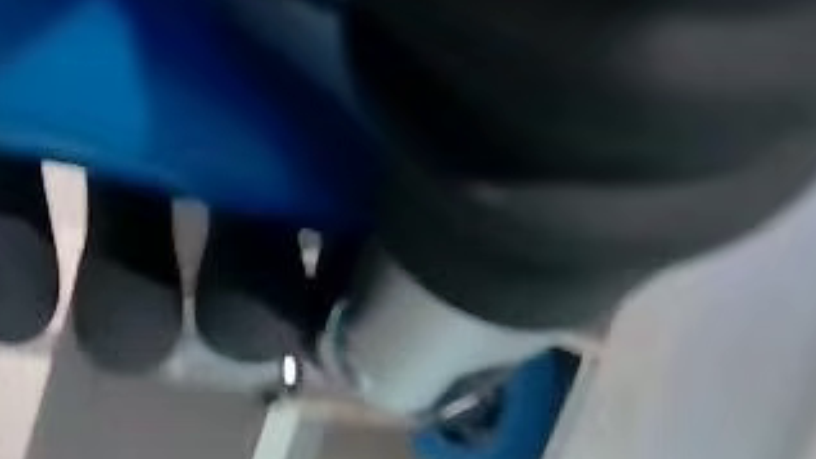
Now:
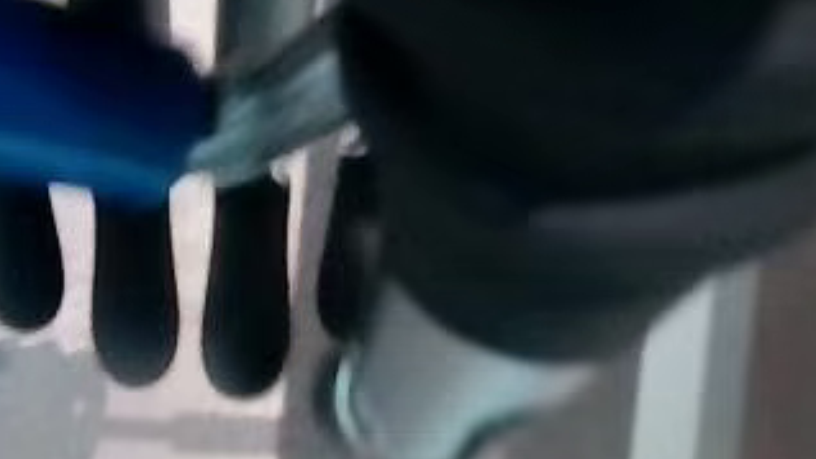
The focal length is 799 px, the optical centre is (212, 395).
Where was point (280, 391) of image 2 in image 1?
[61, 316]
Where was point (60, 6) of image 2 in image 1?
moved
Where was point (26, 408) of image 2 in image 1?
out of view
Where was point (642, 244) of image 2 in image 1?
on the gripper
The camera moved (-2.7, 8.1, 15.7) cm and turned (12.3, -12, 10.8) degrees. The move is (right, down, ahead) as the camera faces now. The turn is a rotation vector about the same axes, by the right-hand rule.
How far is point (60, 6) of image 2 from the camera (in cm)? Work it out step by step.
In image 1: it moved, so can't triangulate
Depth: about 11.1 cm
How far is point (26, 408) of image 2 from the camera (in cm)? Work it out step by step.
In image 1: out of view, so can't triangulate
Depth: about 43.9 cm
